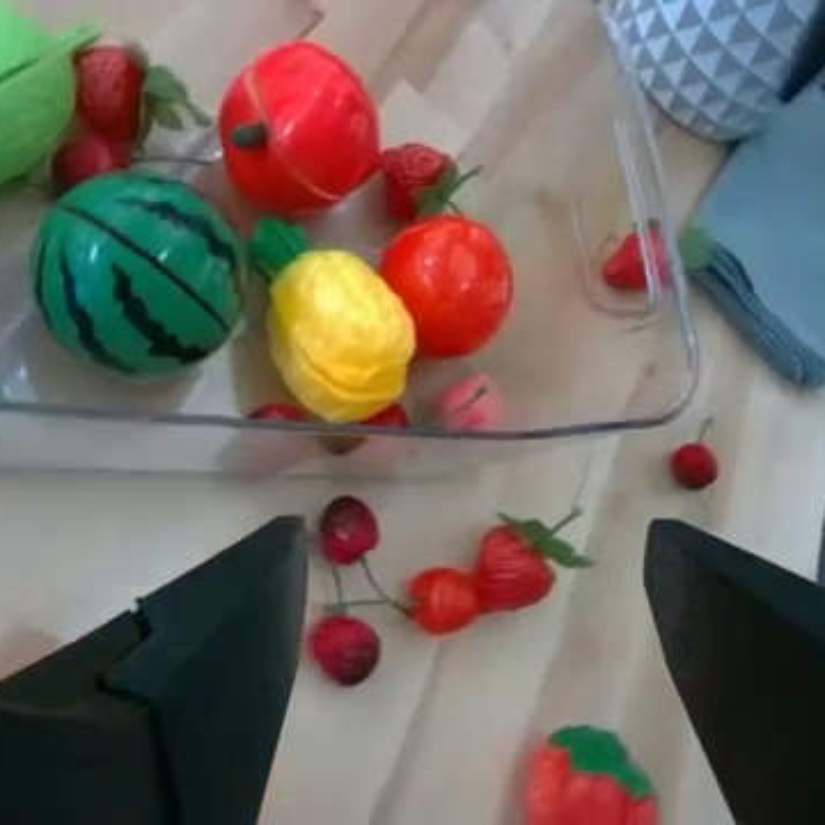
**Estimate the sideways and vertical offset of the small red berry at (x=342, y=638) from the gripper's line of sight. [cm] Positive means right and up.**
(-3.3, -9.5)

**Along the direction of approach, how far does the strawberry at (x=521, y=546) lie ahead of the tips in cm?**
14.6

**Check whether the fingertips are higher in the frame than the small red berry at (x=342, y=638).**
yes

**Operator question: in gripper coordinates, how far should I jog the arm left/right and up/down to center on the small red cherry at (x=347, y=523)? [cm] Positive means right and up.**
(-3.3, -6.6)

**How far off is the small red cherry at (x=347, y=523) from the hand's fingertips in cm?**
15.1

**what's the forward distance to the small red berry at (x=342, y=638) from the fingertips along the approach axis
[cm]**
10.8

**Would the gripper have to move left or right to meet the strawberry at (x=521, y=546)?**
right

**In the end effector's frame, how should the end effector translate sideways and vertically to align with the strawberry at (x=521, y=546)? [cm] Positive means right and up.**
(3.0, -8.2)

